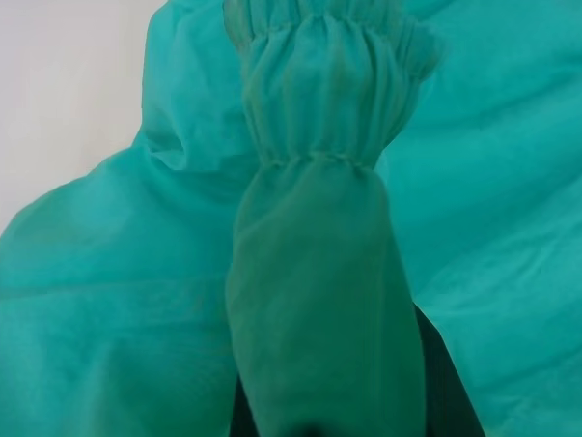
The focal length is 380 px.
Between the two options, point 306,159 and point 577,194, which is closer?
point 306,159

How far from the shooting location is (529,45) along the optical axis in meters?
0.137

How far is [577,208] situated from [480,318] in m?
0.053

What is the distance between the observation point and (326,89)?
2.72 inches

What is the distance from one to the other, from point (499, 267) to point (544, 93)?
6.7 centimetres

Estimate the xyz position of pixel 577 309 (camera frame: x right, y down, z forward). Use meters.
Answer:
(0.099, 0.032, 0.129)

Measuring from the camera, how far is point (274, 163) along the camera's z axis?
0.070 metres

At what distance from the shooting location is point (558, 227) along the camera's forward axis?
0.442ft

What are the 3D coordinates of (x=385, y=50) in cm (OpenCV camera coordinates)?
(1.9, -3.3, 7.4)

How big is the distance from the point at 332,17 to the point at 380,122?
0.072ft

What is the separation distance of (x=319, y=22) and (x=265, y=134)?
0.079 ft

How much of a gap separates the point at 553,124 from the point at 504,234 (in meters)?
0.044

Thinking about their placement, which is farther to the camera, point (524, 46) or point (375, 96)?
point (524, 46)

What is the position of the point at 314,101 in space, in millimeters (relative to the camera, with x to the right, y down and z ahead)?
(4, -21, 69)

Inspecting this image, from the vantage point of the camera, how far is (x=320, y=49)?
0.230ft

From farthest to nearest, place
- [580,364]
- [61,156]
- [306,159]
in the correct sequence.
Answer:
[61,156], [580,364], [306,159]

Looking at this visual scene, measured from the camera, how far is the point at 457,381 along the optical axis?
2.48 inches

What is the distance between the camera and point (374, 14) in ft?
0.241

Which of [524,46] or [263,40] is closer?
[263,40]

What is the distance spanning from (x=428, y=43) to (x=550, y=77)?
0.292 feet

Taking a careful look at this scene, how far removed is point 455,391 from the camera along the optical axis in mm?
61

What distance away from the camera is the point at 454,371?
0.065 metres

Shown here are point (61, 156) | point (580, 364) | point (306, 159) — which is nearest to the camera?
point (306, 159)
